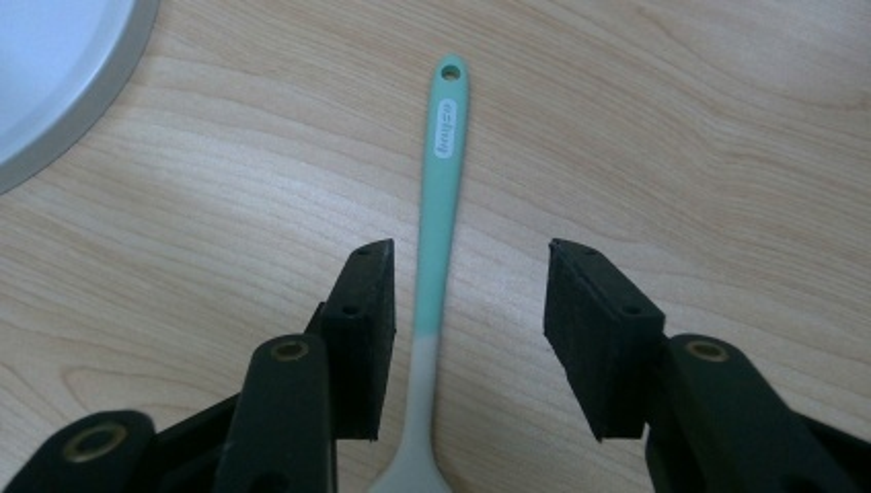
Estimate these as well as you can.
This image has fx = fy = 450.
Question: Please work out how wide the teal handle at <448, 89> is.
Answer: 1.3 cm

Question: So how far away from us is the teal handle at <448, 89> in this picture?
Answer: 17.1 cm

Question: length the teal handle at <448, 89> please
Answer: 10.8 cm

